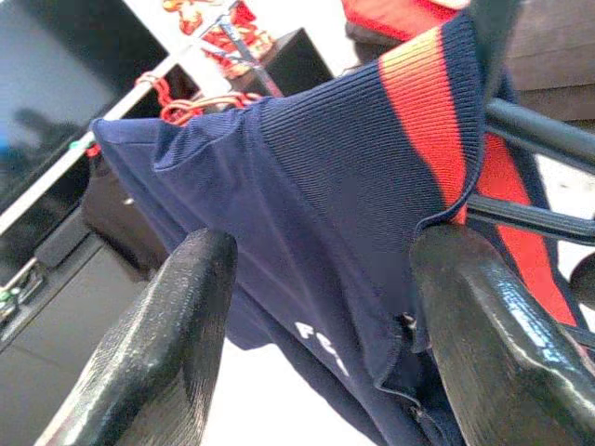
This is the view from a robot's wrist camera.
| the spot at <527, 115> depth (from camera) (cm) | 8.0 |
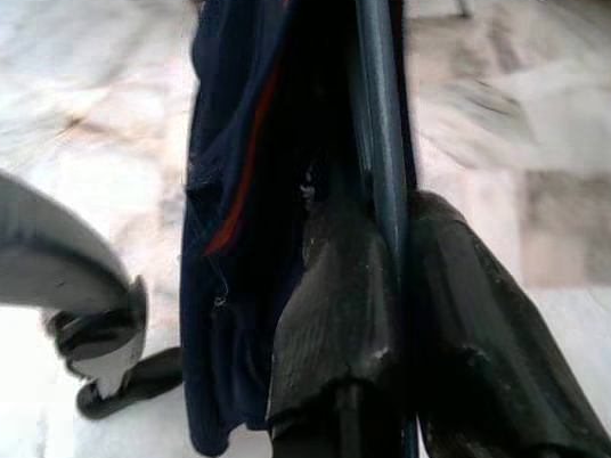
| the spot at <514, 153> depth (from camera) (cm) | 110.3 |
